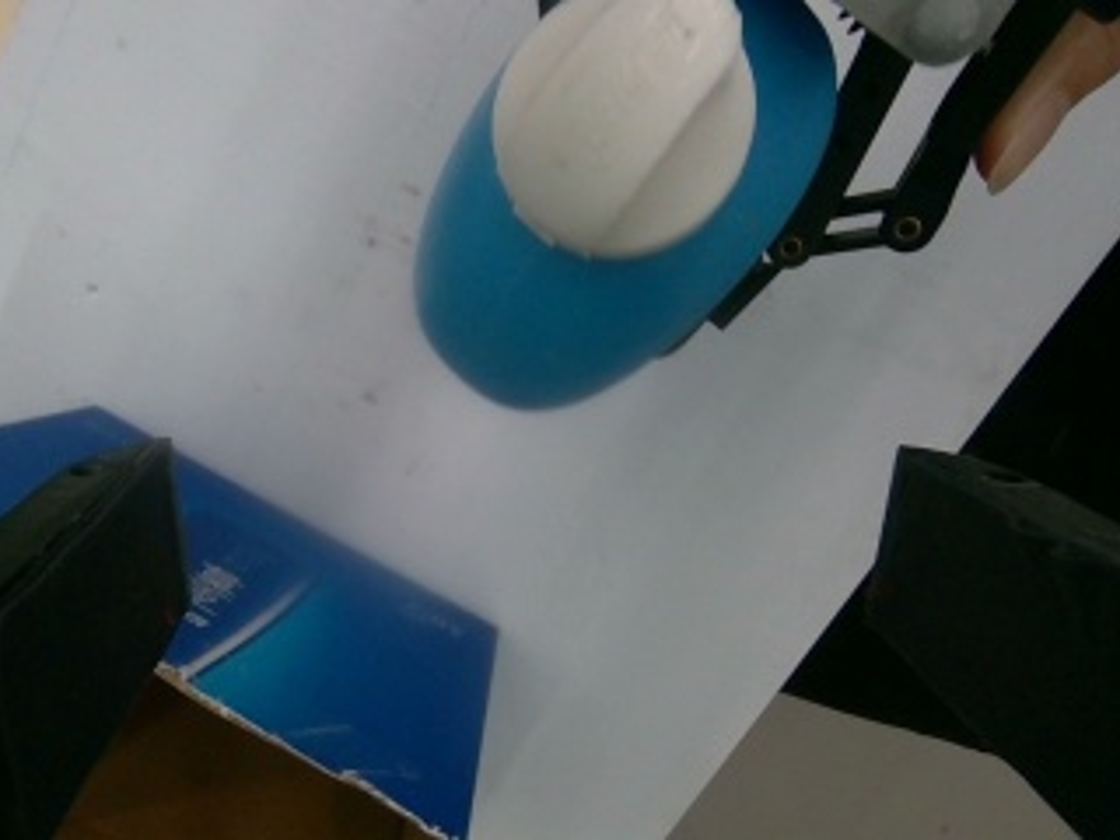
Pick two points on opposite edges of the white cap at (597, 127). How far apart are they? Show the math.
True span: about 3.2 cm
Endpoints: (495, 127), (750, 127)
Apparent span = 750 - 495 = 255 px
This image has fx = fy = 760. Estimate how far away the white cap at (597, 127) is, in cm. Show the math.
Depth = focal length * true span / apparent span = 760 * 3.2 / 255 = 9.5 cm
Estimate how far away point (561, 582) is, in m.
0.394
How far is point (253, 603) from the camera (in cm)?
31.0
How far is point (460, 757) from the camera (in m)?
0.286
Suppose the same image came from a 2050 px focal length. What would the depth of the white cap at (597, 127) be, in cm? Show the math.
Depth = focal length * true span / apparent span = 2050 * 3.2 / 255 = 25.7 cm
